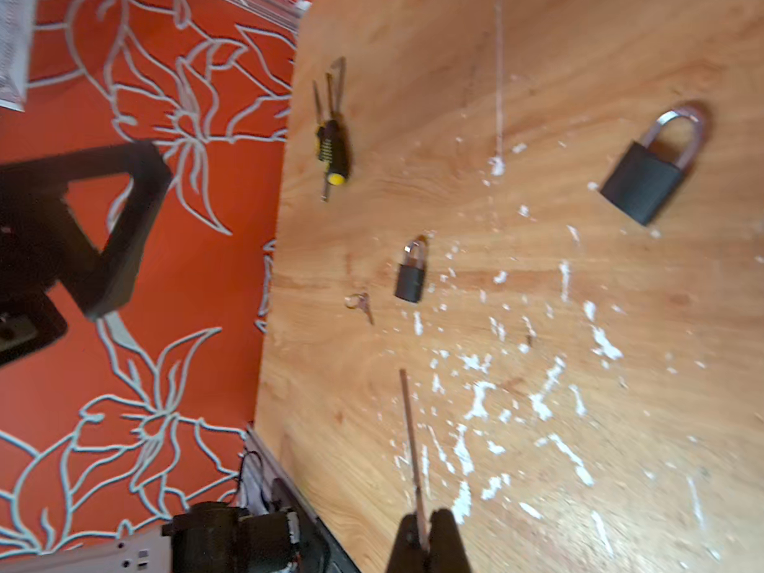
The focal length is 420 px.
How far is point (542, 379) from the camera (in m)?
0.253
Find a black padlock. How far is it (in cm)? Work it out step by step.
Pixel: (642, 184)
Edges: (636, 142), (683, 177)
Size in pixels = √((683 - 636)² + (177 - 142)²) = 59 px
Real size ≈ 2.8 cm
Depth = focal length × real size / size in pixels = 420 × 2.8 / 59 = 19.9 cm
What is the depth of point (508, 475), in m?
0.267
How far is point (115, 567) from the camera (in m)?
0.399
